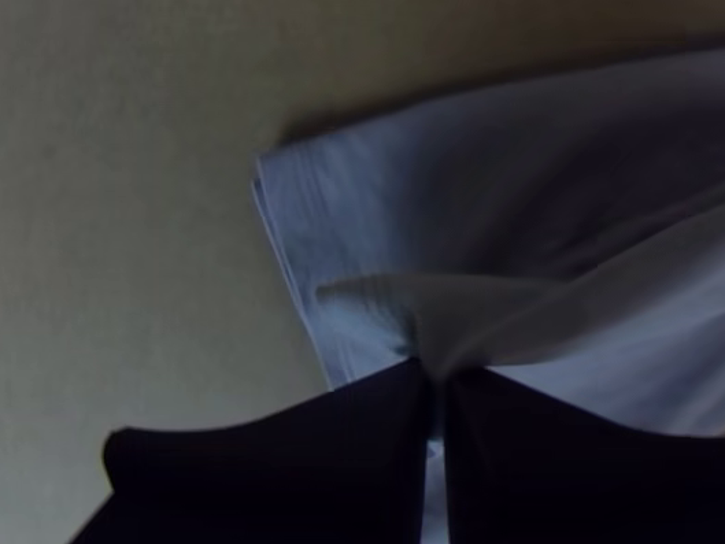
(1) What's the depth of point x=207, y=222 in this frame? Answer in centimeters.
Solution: 18.7 centimeters
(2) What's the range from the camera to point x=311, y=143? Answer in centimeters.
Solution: 18.1 centimeters
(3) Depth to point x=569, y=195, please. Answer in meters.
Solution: 0.167 meters
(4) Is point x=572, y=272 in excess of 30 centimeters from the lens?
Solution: No
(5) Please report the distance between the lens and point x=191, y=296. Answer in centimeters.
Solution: 18.9 centimeters
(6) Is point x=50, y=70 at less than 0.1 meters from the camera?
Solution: No
